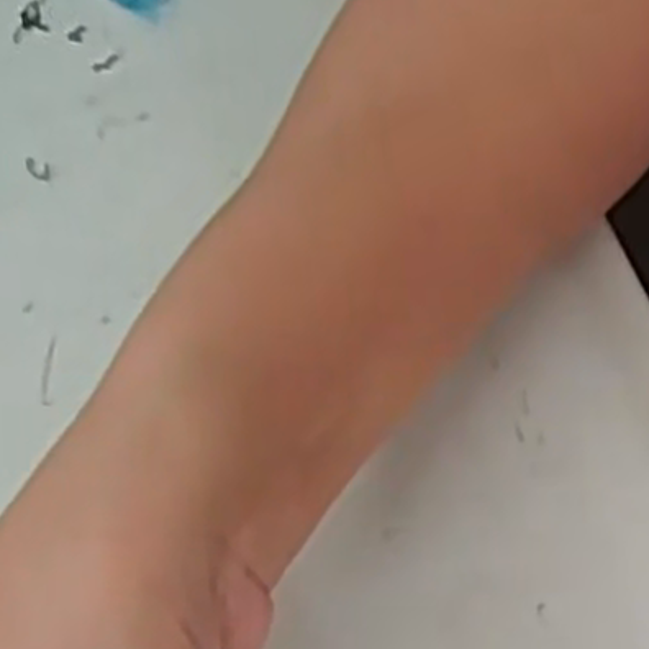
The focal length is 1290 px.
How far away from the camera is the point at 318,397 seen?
24.9 centimetres

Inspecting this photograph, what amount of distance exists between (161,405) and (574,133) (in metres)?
0.129

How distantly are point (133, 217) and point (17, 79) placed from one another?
6.4 centimetres

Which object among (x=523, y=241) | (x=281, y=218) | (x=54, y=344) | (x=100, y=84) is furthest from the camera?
(x=100, y=84)

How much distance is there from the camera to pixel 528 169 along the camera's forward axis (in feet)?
0.936

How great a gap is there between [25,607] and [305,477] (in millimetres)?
65

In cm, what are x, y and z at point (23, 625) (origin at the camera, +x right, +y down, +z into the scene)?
(-4.7, 4.7, 20.2)

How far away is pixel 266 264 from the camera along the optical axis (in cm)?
25.3

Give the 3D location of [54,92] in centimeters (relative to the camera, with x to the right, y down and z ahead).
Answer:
(-7.6, -6.5, 38.4)

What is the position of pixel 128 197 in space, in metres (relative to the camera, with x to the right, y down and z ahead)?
(-0.053, -0.033, 0.359)

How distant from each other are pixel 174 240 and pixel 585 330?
111mm

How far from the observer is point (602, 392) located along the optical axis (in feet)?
1.032

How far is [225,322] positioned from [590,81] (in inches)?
4.44

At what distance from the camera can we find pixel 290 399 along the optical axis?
24.3 cm

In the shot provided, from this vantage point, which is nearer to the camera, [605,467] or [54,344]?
[605,467]

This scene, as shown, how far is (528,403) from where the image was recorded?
0.313 m

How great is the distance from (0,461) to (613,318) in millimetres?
156

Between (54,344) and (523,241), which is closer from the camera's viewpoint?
(523,241)

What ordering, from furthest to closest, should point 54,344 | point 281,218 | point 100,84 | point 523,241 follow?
point 100,84
point 54,344
point 523,241
point 281,218

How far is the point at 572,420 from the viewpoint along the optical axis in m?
0.311

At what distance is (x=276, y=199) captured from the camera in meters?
0.266

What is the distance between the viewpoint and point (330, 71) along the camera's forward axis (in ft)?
0.950
